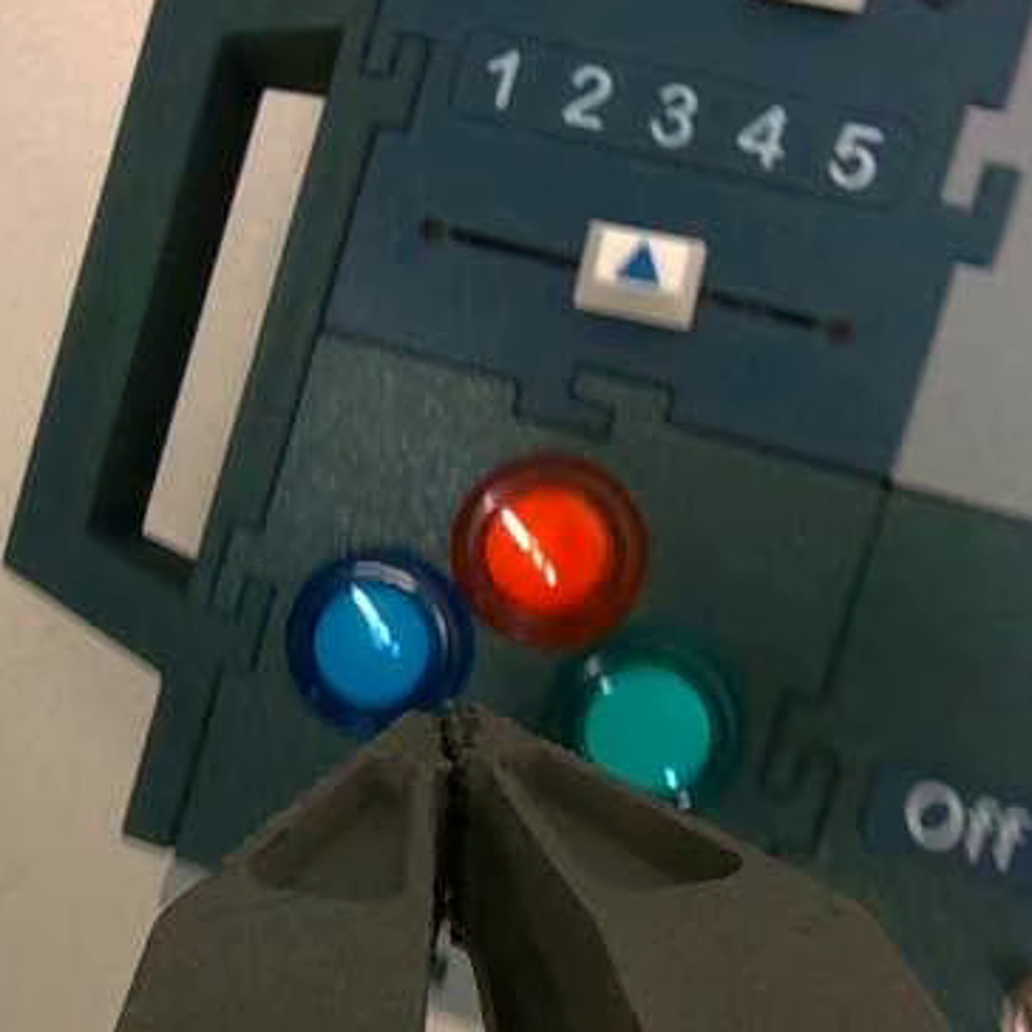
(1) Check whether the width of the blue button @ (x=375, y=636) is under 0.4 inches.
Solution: no
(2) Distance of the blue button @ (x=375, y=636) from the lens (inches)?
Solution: approximately 8.0 inches
